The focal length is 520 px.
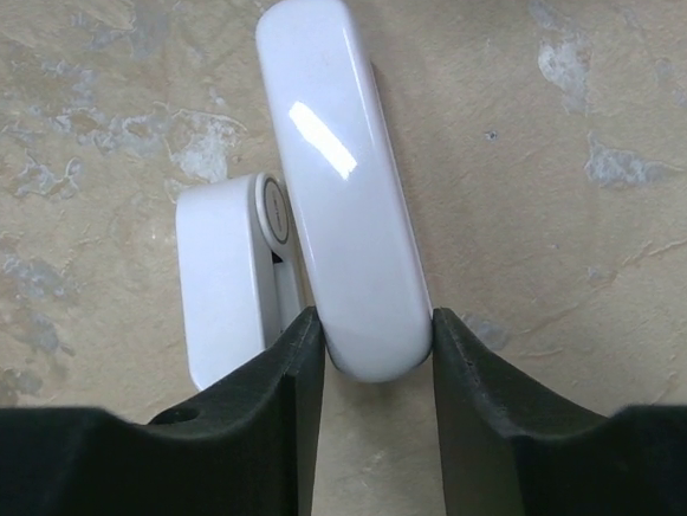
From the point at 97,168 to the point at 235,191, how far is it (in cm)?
7.0

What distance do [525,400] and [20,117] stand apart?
0.198 meters

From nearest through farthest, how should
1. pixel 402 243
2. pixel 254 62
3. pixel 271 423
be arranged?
pixel 271 423 < pixel 402 243 < pixel 254 62

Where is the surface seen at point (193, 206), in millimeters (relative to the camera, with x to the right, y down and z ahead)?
(-42, -14, 148)

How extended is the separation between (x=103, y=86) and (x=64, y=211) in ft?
0.151

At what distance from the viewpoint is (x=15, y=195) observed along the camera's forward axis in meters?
0.194

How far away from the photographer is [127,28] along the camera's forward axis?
0.185 meters

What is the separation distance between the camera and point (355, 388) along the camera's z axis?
171mm

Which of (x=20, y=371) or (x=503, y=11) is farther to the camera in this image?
(x=20, y=371)

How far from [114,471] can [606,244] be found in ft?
0.509

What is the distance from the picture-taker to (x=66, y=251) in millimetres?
190

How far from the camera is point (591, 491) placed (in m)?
0.042

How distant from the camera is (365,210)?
13.4 centimetres

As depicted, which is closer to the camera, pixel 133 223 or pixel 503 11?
pixel 503 11

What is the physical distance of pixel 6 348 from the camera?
0.640 ft

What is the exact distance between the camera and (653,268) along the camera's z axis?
154 millimetres

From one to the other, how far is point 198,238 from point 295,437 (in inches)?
2.79

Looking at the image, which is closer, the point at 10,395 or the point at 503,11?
the point at 503,11

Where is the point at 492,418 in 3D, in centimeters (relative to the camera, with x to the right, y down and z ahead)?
(2.1, 2.2, 7.0)

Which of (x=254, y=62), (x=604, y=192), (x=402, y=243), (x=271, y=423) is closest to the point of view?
(x=271, y=423)

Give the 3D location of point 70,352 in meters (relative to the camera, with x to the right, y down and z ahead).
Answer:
(-0.097, 0.034, 0.190)

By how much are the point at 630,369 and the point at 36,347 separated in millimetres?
205

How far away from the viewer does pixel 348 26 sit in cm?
14.0
